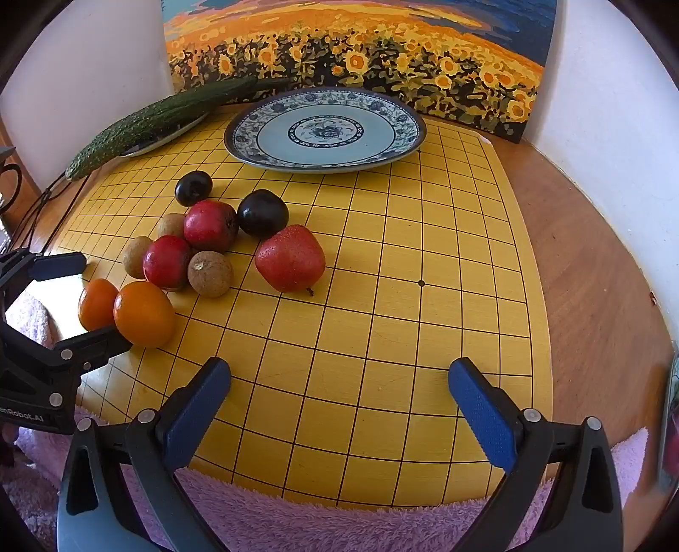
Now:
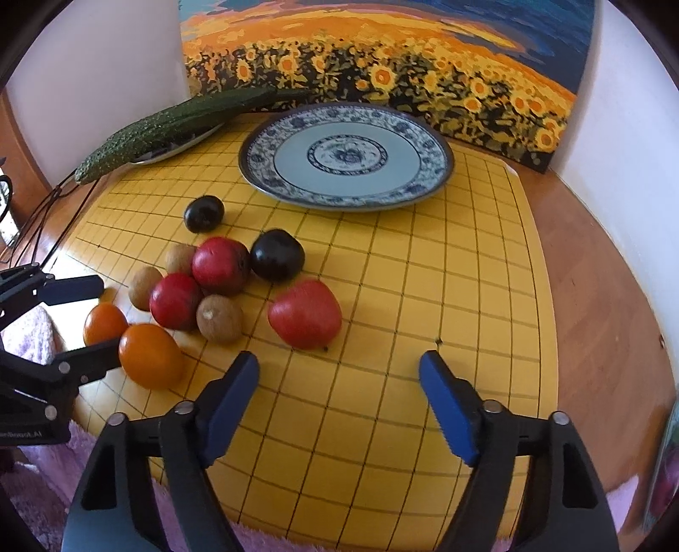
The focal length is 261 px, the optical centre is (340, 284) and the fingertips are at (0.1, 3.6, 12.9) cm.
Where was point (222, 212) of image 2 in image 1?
[211, 186]
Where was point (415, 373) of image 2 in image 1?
[400, 313]
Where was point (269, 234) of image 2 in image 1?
[255, 194]
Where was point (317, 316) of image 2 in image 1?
[302, 255]
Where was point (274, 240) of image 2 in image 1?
[260, 199]
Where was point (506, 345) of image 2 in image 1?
[490, 287]
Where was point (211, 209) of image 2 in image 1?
[201, 182]
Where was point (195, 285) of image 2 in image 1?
[186, 244]
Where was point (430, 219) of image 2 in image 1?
[406, 180]
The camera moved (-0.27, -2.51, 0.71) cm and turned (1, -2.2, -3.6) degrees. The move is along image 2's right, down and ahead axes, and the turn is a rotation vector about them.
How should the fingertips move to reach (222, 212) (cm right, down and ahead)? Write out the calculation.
Match in image 1: (211, 186)
Lens distortion: too large to triangulate
Depth by eye ≈ 15.8 cm
Right of the camera ≈ -7.9 cm
Down from the camera ≈ -4.8 cm
From the fingertips = (right, down, depth) - fingertips = (-7.9, -4.8, 15.8) - (0.1, 3.6, 12.9) = (-8.0, -8.4, 2.9) cm
Would the fingertips close on that exact spot? no
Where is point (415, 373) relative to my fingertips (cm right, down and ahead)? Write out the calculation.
Match in image 1: (400, 313)
Lens distortion: too large to triangulate
Depth by eye ≈ 11.9 cm
Right of the camera ≈ 3.7 cm
Down from the camera ≈ 4.4 cm
From the fingertips = (right, down, depth) - fingertips = (3.7, 4.4, 11.9) - (0.1, 3.6, 12.9) = (3.6, 0.8, -1.0) cm
Would the fingertips close on that exact spot? maybe
